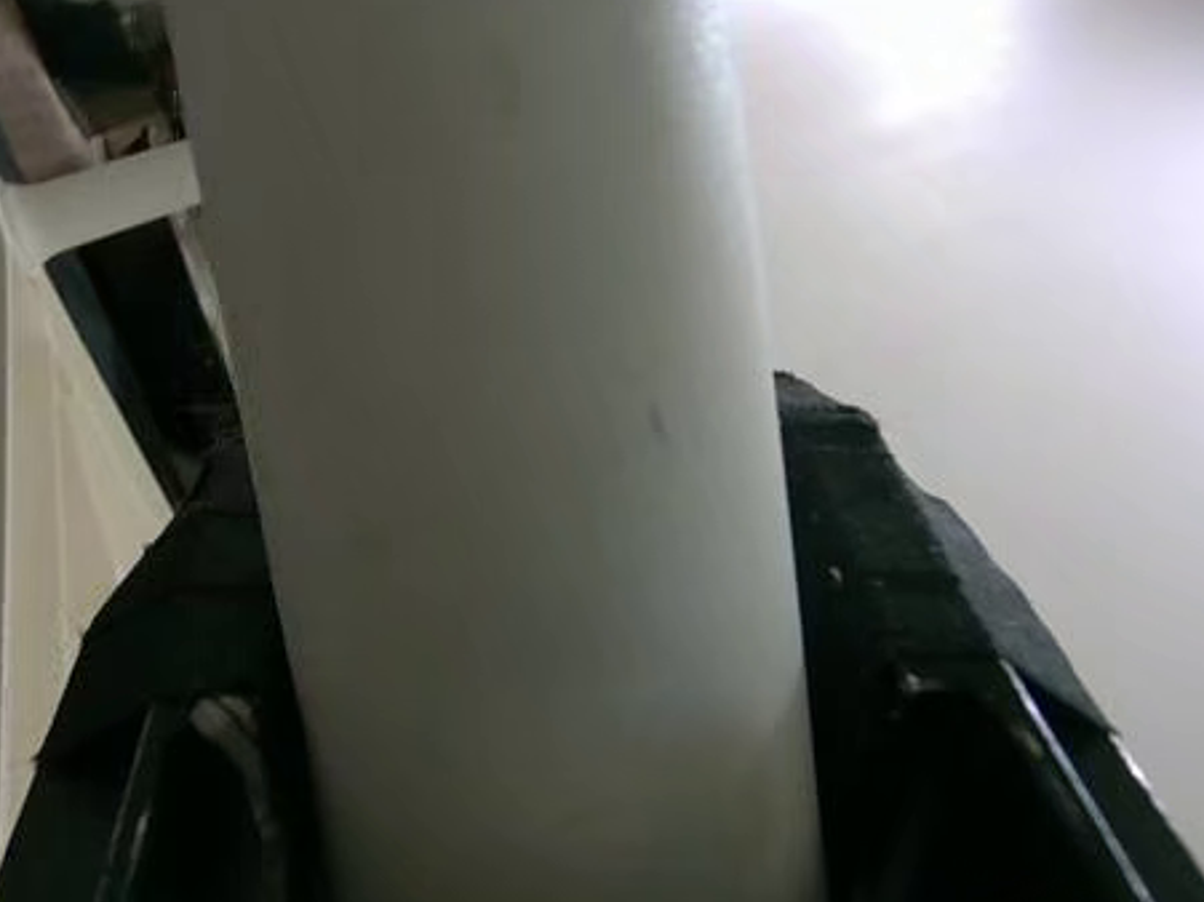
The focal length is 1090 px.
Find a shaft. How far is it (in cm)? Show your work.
Position in the image: (487, 332)
Endpoints: (227, 329), (758, 270)
Apparent size = √((758 − 227)² + (329 − 270)²) = 534 px
Physical size ≈ 2.9 cm
Depth = focal length × physical size / apparent size = 1090 × 2.9 / 534 = 5.9 cm
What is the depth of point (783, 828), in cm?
6.0
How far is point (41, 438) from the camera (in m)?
0.504
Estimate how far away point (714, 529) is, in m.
0.057
